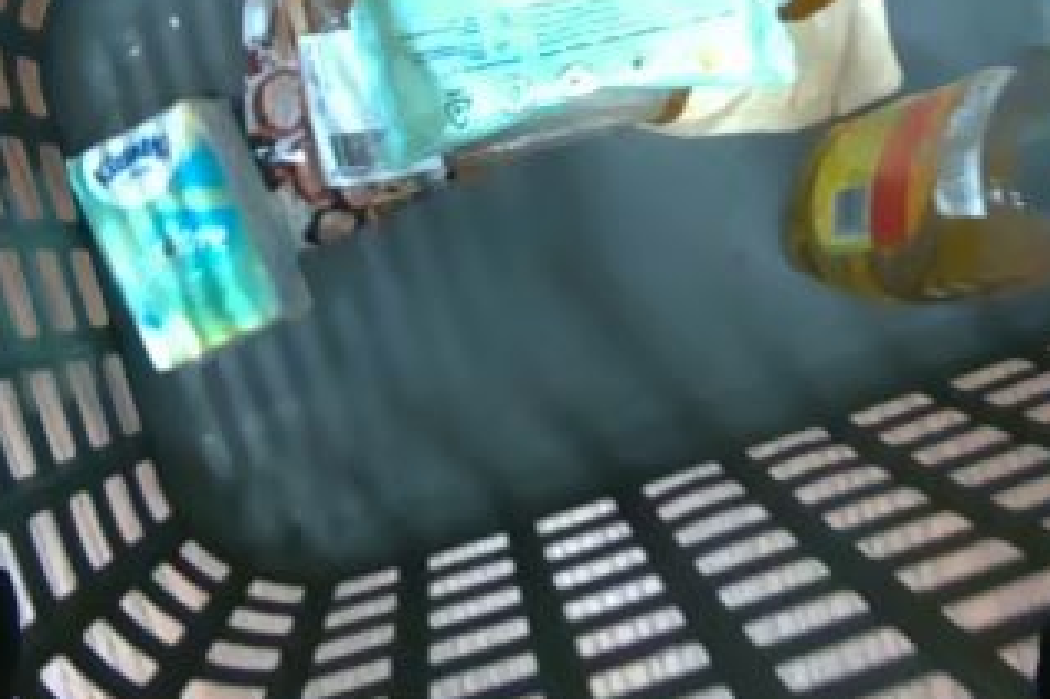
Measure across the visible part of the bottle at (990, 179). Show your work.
Actual size ≈ 5.1 cm
Opposite edges: (954, 83), (1030, 284)
Size in the image = √((1030 − 954)² + (284 − 83)²) = 215 px
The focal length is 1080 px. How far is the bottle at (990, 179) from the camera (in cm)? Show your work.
Depth = focal length × actual size / size in the image = 1080 × 5.1 / 215 = 25.6 cm
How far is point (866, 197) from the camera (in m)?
0.31
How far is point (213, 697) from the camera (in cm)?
26.8
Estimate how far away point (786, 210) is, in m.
0.37
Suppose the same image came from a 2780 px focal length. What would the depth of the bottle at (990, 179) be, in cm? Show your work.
Depth = focal length × actual size / size in the image = 2780 × 5.1 / 215 = 65.9 cm
